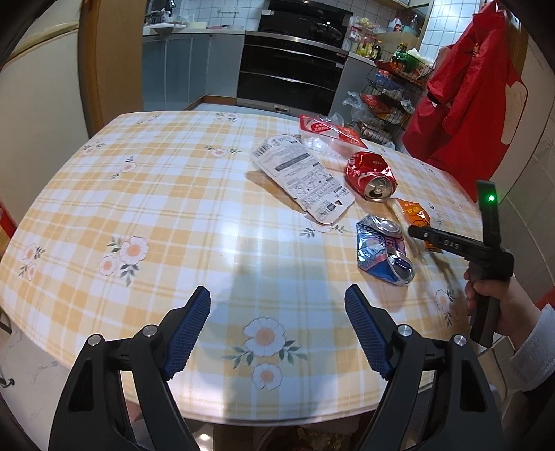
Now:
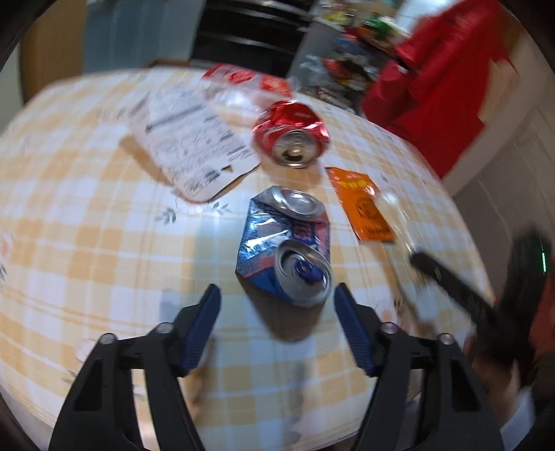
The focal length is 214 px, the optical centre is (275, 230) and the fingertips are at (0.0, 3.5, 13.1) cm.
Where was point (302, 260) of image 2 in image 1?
[399, 258]
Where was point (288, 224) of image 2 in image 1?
[382, 238]
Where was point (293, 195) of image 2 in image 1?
[382, 221]
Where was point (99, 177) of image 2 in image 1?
[241, 202]
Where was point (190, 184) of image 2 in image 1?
[319, 212]
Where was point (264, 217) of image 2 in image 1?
[367, 234]
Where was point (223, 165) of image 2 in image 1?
[335, 200]
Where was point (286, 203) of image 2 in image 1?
[381, 225]
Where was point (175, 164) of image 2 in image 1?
[304, 197]
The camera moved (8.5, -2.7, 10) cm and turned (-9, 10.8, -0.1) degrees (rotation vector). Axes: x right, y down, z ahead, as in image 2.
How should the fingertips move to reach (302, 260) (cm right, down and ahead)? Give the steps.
In image 1: (399, 258)
Lens distortion: too large to triangulate
Estimated depth ≈ 15.9 cm
Right of the camera = (x − centre x) × depth / focal length = (302 − 275) × 15.9 / 214 = 2.0 cm
Down from the camera = (y − centre y) × depth / focal length = (260 − 230) × 15.9 / 214 = 2.2 cm
From the fingertips = (right, down, depth) − fingertips = (2.0, 2.2, 15.9) − (0.0, 3.5, 13.1) = (2.0, -1.3, 2.8) cm
Between the fingers? no
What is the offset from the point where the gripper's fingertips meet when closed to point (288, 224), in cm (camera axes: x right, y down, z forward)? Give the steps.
In image 1: (382, 238)
Lens distortion: too large to triangulate
Estimated depth ≈ 19.5 cm
Right of the camera = (x − centre x) × depth / focal length = (288 − 275) × 19.5 / 214 = 1.2 cm
Down from the camera = (y − centre y) × depth / focal length = (224 − 230) × 19.5 / 214 = -0.5 cm
From the fingertips = (right, down, depth) − fingertips = (1.2, -0.5, 19.5) − (0.0, 3.5, 13.1) = (1.2, -4.0, 6.4) cm
Between the fingers? no
